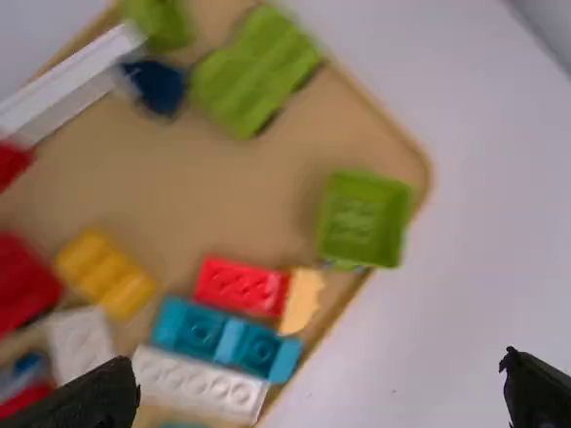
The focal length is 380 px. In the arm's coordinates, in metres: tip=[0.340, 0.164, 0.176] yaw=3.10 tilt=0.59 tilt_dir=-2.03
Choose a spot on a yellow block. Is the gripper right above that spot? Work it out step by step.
Yellow block: pixel (106, 274)
Spot straight below the gripper: (253, 306)
Gap right in the picture ≈ -0.096 m
Gap up in the picture ≈ 0.023 m
Picture right, in the arm's axes = (cos(yaw), sin(yaw)) = (cos(3.10), sin(3.10)) = (-0.999, 0.042)
Picture up, in the arm's axes = (-sin(yaw), cos(yaw)) = (-0.042, -0.999)
Move = gap right × picture right + gap up × picture up = -0.096 × (-0.999, 0.042) + 0.023 × (-0.042, -0.999) = (0.095, -0.027) m
New position = tip + move = (0.340, 0.164) + (0.095, -0.027) = (0.435, 0.137) m
Length of the move = √(0.095² + (-0.027)²) = 0.099 m
Lined up (within 0.02 m)? 0.099 ≥ 0.02, so no
